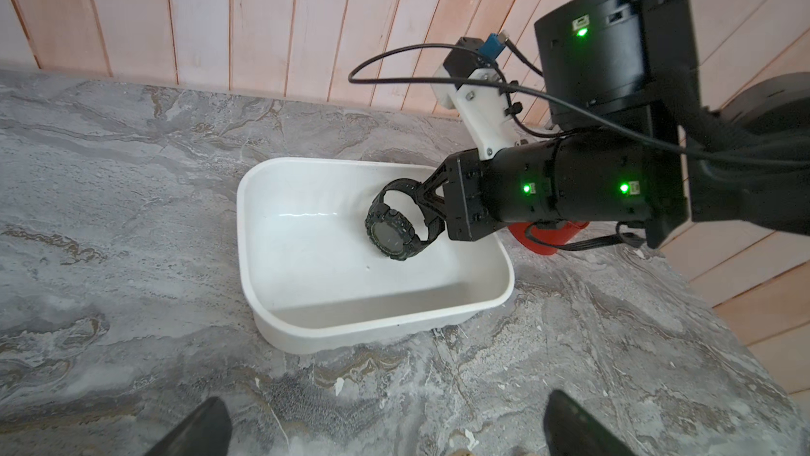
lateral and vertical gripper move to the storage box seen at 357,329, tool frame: Left: 2cm, then down: 7cm.
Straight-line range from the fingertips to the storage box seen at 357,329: 13cm.
